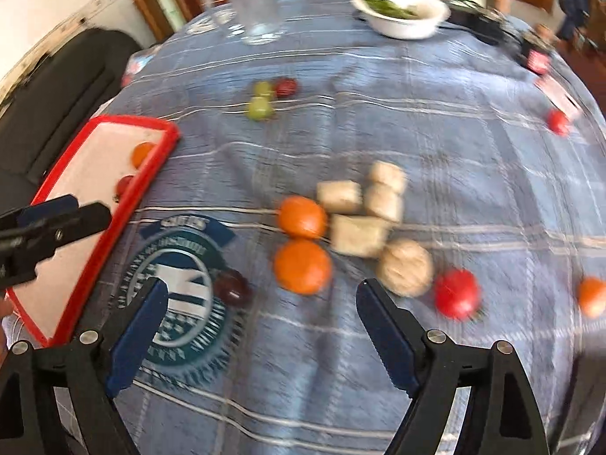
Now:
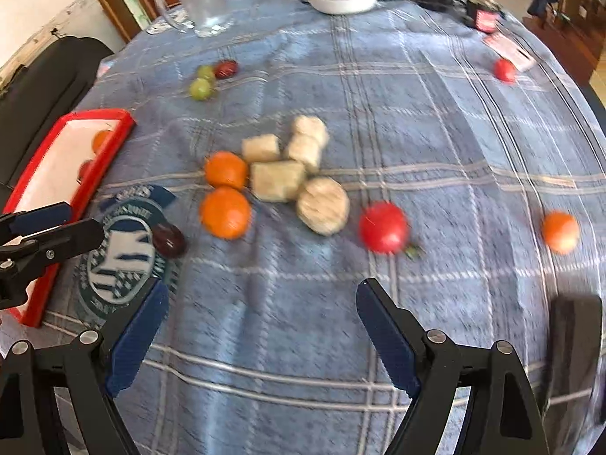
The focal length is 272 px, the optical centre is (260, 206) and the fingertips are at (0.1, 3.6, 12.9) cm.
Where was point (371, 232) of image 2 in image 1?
[446, 298]
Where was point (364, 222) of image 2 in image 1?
[439, 286]
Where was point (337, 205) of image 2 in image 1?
[420, 271]
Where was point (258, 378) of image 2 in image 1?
[324, 432]
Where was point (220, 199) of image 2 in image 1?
[298, 254]
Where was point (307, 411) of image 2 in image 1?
out of view
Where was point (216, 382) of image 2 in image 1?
[284, 438]
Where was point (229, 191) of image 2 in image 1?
[309, 245]
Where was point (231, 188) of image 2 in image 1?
[310, 241]
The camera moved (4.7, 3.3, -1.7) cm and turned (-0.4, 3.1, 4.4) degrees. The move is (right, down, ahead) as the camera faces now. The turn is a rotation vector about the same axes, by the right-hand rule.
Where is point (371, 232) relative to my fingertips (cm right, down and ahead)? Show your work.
Same point in image 1: (446, 298)
Lens distortion: too large to triangulate
Estimated depth ≈ 15.6 cm
Right of the camera ≈ 6.8 cm
Down from the camera ≈ 1.6 cm
From the fingertips = (right, down, depth) - fingertips = (6.8, 1.6, 15.6) - (0.1, 3.6, 12.9) = (6.7, -2.0, 2.7) cm
Between the fingers? no
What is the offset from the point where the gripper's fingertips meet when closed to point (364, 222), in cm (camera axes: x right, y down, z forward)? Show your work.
Same point in image 1: (439, 286)
Lens distortion: too large to triangulate
Estimated depth ≈ 16.1 cm
Right of the camera ≈ 6.5 cm
Down from the camera ≈ 1.0 cm
From the fingertips = (right, down, depth) - fingertips = (6.5, 1.0, 16.1) - (0.1, 3.6, 12.9) = (6.4, -2.6, 3.2) cm
Between the fingers? no
